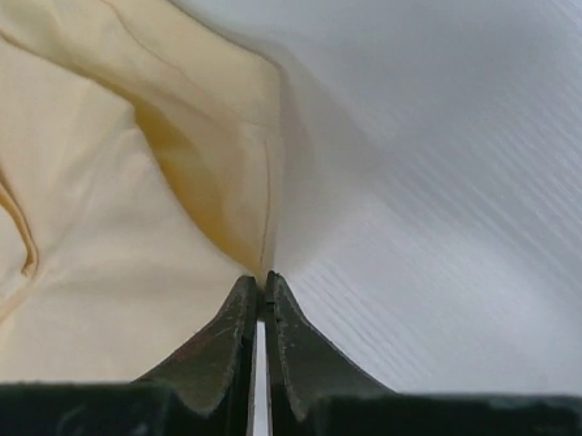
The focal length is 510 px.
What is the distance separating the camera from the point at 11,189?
0.796ft

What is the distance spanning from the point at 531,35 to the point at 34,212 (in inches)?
8.77

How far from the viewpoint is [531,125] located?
0.18 meters

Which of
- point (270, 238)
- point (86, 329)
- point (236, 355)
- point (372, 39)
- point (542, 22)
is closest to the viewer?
point (236, 355)

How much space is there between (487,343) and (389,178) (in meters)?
0.08

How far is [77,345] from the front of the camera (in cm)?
26.2

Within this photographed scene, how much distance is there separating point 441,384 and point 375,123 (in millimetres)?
117

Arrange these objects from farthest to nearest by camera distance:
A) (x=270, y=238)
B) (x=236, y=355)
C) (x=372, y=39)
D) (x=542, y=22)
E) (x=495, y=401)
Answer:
(x=270, y=238), (x=372, y=39), (x=542, y=22), (x=236, y=355), (x=495, y=401)

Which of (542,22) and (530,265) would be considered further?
(530,265)

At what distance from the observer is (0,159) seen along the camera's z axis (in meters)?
0.24

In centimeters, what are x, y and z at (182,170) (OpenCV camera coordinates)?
(-4.6, -2.0, 21.4)

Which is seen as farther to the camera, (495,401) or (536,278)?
(536,278)

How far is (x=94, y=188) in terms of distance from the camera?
22.3cm

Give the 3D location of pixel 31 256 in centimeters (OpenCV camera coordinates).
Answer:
(-13.0, 1.9, 25.2)

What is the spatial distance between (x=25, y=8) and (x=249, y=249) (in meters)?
0.14

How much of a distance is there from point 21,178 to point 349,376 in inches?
8.42

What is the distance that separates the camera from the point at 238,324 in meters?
0.10

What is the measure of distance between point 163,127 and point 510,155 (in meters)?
0.14

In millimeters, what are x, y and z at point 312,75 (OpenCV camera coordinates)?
(8, -57, 203)

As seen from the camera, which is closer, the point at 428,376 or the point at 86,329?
the point at 428,376

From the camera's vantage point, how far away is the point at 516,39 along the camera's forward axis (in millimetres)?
171

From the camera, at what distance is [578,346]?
195mm

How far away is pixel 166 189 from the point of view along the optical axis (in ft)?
0.71
